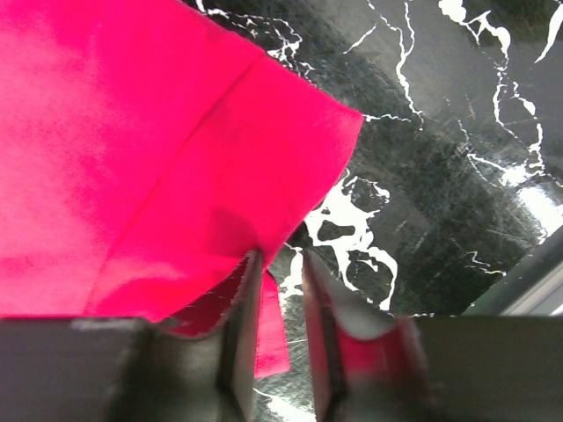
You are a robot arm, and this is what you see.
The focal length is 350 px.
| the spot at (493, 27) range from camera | 14 centimetres |
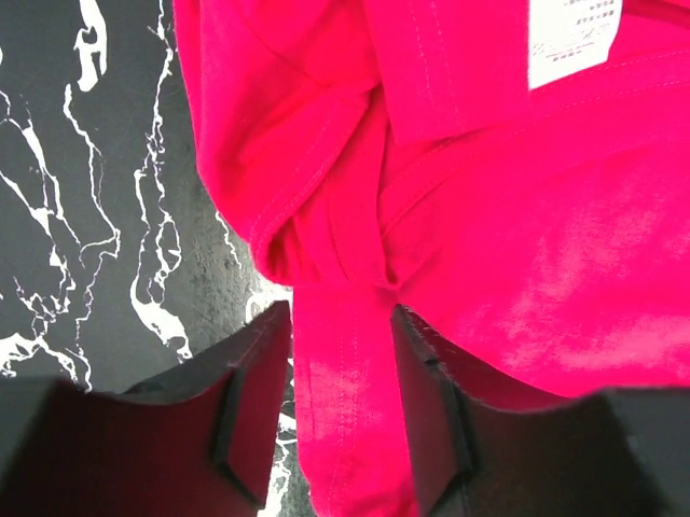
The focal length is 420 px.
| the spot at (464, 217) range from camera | 15 centimetres |
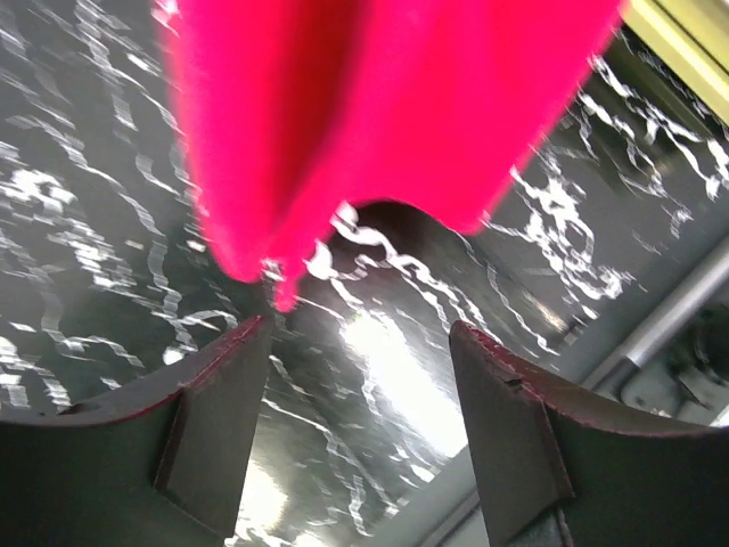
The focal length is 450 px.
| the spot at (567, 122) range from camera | 40 centimetres |
